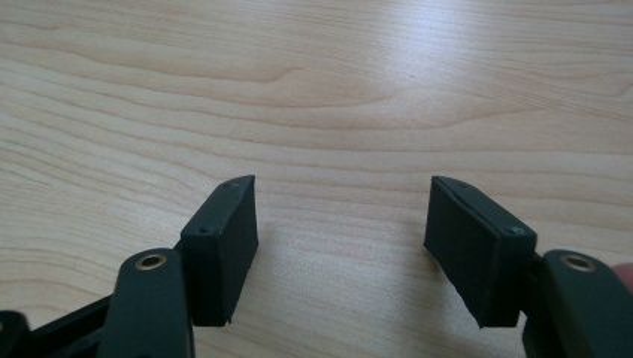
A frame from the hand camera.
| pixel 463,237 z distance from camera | 7.6 cm |
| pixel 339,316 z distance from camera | 9.8 cm |
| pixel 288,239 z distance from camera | 11.1 cm |
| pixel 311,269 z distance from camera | 10.6 cm |
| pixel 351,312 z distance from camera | 9.8 cm |
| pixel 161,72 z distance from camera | 15.5 cm |
